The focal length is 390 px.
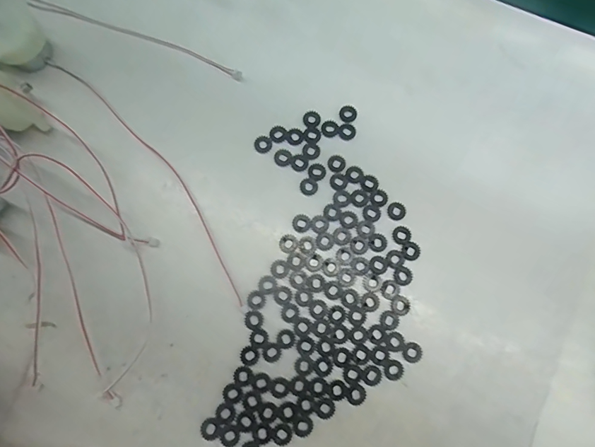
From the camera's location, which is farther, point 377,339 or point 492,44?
point 492,44

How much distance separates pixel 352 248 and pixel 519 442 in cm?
13.2

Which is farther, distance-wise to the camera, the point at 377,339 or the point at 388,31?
the point at 388,31

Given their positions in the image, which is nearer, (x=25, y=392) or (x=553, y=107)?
(x=25, y=392)

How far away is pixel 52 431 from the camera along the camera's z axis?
19.9 cm

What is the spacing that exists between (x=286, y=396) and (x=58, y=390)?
0.120 metres

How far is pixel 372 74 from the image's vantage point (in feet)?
0.823

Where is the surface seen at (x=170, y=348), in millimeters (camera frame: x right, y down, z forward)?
(-69, 67, 213)

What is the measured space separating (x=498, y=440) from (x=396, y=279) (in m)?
0.097

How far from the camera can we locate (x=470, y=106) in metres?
0.244

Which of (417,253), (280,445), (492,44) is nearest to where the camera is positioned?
(280,445)

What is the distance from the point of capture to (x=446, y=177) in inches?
9.22

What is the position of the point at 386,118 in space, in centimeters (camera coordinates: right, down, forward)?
(5.5, -6.4, 24.2)

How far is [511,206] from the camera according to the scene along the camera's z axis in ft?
0.755

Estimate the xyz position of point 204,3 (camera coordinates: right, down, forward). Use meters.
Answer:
(-0.062, -0.148, 0.265)

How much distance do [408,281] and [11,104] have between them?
0.778 feet

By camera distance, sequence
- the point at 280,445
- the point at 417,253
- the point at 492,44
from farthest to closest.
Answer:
the point at 492,44, the point at 417,253, the point at 280,445

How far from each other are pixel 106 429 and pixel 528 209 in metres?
0.260

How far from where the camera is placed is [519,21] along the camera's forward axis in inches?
10.11

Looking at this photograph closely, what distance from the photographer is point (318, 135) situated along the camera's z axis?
239 millimetres

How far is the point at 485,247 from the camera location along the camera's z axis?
8.87 inches

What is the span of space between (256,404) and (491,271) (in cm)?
14.9

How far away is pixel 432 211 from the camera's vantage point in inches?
9.04
